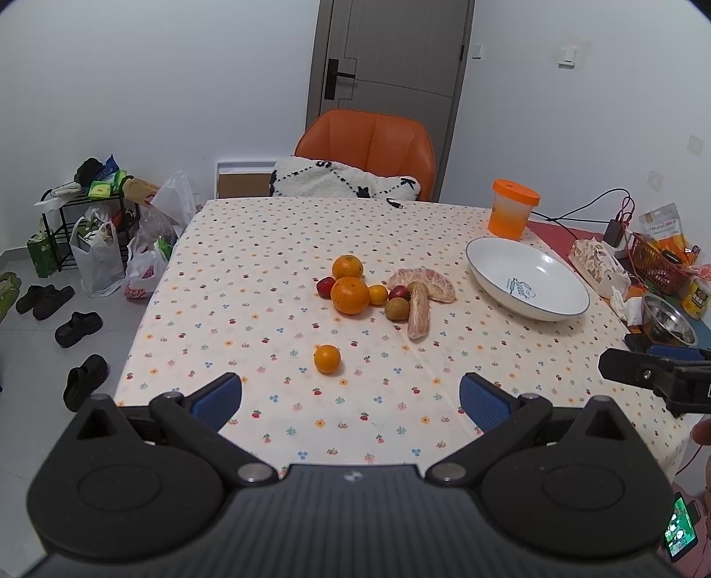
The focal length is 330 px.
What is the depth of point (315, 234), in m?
0.521
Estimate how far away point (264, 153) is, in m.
1.660
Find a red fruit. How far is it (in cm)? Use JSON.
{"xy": [324, 286], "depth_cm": 37.9}
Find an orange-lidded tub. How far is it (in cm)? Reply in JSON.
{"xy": [514, 201], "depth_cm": 57.0}
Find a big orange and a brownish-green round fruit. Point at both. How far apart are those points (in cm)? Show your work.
Big orange: at (349, 294), depth ≈ 35.1 cm
Brownish-green round fruit: at (396, 307), depth ≈ 35.9 cm
Difference in the image plane ≈ 5.3 cm
Depth difference = 35.9 - 35.1 = 0.8 cm
Total distance = sqrt(difference in the image plane^2 + depth difference^2) = sqrt(5.3^2 + 0.8^2) = 5.4 cm
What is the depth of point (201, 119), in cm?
144.7
